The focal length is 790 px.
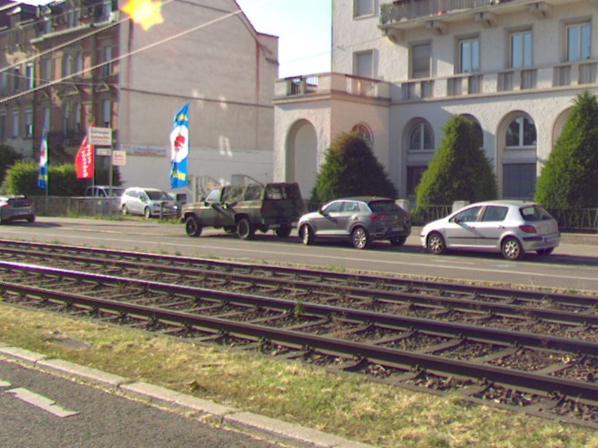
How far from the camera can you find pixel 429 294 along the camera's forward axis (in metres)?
12.0

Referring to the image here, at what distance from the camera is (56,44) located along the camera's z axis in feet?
203

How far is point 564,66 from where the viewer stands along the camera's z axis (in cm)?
3061

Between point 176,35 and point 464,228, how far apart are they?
4206cm

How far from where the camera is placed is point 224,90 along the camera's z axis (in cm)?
6202

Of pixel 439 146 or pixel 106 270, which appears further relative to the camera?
pixel 439 146

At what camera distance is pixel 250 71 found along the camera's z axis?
63.6 metres

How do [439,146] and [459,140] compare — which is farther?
[439,146]

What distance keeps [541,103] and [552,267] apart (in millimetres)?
14414

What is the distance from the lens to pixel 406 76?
37074 mm

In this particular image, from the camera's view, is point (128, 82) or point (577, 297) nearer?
point (577, 297)

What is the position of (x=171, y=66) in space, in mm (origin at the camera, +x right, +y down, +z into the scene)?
(-8966, -11149, 59013)

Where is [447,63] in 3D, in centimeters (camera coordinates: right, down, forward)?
(674, -707, 3522)

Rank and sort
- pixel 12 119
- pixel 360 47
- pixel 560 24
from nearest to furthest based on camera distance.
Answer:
pixel 560 24, pixel 360 47, pixel 12 119

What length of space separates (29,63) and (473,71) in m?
41.7

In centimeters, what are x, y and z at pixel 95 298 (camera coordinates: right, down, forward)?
(-275, 99, 1171)

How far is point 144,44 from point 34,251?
3882 cm

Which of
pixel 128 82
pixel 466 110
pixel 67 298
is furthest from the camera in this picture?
pixel 128 82

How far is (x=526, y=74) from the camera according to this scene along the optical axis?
3214 centimetres

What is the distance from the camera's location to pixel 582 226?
79.2ft

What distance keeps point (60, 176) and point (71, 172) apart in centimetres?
83

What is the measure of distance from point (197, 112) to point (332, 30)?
71.8 feet

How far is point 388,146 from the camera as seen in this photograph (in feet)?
124
